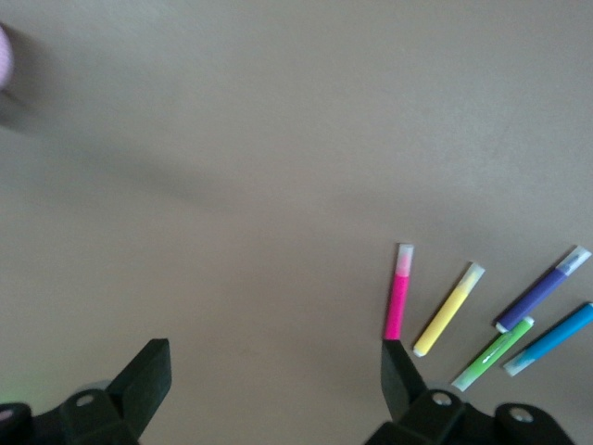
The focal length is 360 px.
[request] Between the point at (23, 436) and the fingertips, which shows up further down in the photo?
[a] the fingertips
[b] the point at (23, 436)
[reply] b
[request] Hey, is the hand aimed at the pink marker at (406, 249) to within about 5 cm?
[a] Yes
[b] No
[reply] b
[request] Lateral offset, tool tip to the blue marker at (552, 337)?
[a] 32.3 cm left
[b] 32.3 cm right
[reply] b
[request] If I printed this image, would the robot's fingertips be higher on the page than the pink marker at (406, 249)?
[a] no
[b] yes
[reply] a
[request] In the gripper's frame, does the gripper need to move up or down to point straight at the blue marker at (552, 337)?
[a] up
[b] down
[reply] b
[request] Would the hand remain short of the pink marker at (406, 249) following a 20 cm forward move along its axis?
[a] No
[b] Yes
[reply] b
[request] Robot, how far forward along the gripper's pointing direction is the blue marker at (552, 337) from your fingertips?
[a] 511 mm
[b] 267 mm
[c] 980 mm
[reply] b
